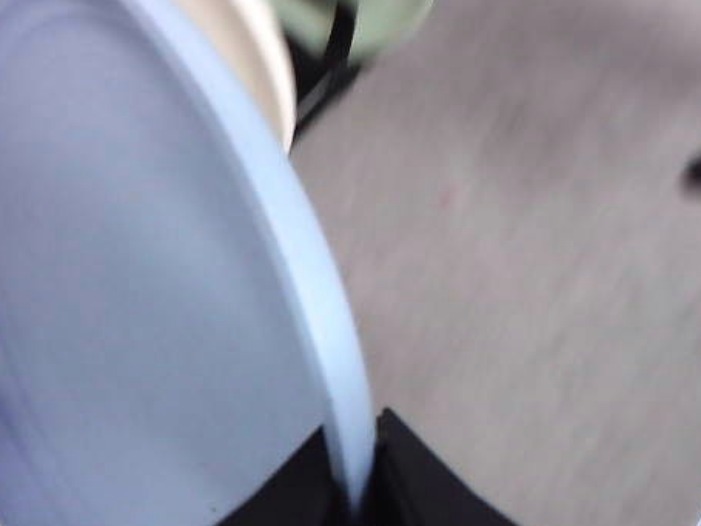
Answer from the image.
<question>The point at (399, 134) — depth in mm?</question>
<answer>532</answer>
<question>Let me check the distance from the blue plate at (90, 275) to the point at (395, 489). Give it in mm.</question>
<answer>113</answer>
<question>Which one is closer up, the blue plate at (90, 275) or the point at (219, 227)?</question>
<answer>point at (219, 227)</answer>
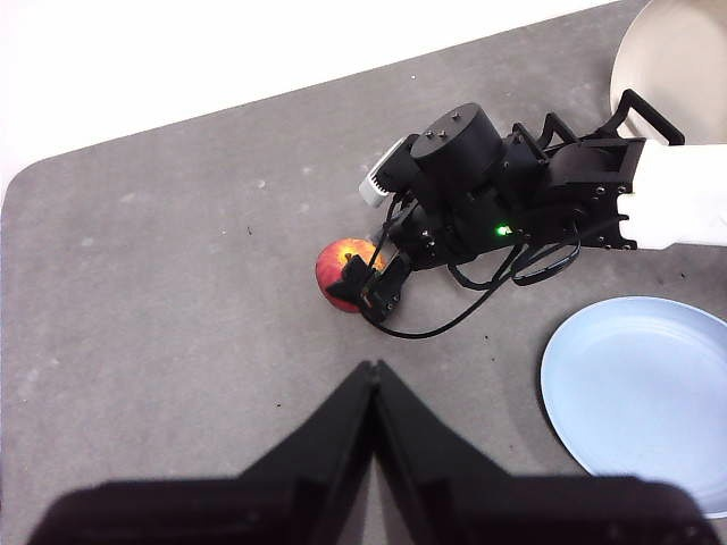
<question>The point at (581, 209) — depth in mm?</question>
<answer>336</answer>
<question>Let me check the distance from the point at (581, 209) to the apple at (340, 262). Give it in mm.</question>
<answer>249</answer>
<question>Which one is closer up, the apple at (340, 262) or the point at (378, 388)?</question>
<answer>point at (378, 388)</answer>
